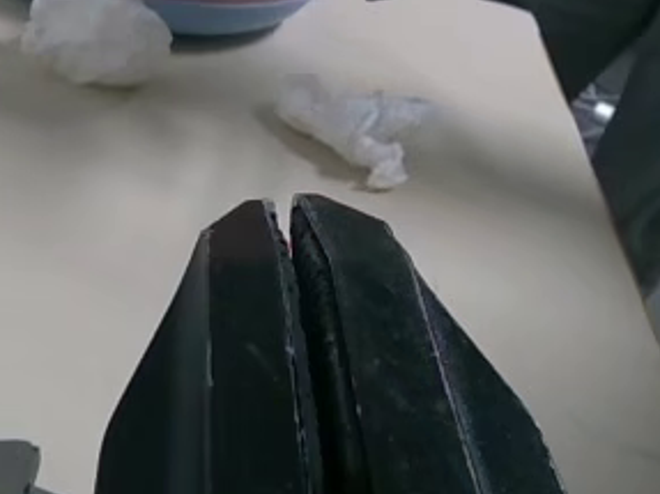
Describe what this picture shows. A black gripper points over a pale tabletop with two crumpled white pieces that look like tissue, and part of a light blue dish at the top edge.
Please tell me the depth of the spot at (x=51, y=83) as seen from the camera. approx. 13.6 inches
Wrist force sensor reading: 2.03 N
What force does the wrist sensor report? The wrist sensor reports a force of 2.03 N.
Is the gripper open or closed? Closed, or very nearly so
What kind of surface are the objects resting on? A pale, off-white tabletop
